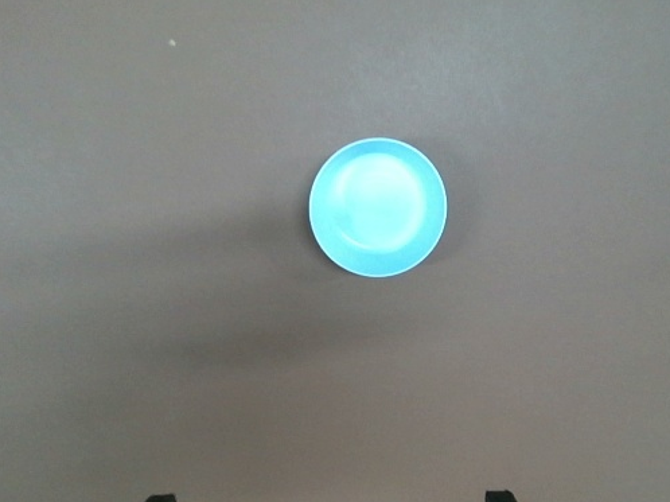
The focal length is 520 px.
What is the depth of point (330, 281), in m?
0.52
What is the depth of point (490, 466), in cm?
58.0
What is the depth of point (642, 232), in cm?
50.2
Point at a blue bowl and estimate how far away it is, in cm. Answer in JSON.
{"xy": [380, 207], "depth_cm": 48.7}
